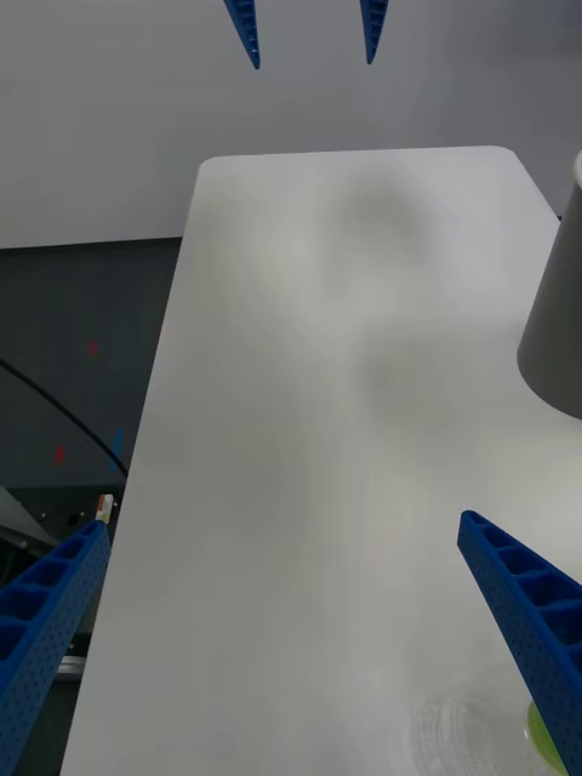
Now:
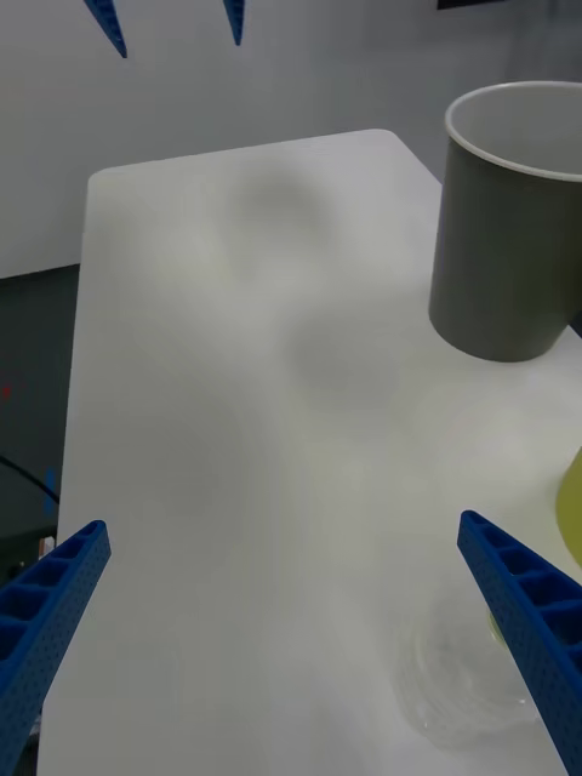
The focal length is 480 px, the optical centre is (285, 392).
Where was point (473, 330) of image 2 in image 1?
[562, 383]
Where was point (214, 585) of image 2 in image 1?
[253, 590]
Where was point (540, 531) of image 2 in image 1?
out of view
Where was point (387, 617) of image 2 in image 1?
[415, 663]
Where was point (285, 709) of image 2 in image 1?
[299, 728]
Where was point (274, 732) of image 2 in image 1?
[285, 747]
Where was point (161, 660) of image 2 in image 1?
[193, 650]
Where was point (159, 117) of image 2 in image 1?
[277, 105]
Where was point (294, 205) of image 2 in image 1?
[395, 218]
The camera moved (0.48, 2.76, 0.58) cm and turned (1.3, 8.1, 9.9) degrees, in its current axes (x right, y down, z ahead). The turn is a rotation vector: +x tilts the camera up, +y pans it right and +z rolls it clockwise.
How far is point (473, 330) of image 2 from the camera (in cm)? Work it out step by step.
Same point in image 1: (562, 383)
Lens distortion: small
With the camera's turn undone = (562, 383) rotated by (-1.3, -8.1, -9.9) degrees = (474, 355)
Parallax in y = 355 - 330 = 25 px
Pixels from centre = 355 - 392 = -37 px
Depth = (focal length × move down - pixels from centre × move ahead) / parallax = (480 × 2.76 - (-37) × 0.58) / 25 = (1324.8 - (-21.46)) / 25 = 1346.26 / 25 = 53.9 cm
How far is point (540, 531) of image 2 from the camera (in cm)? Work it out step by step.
Same point in image 1: out of view, so can't triangulate
Depth by eye ≈ 41.9 cm
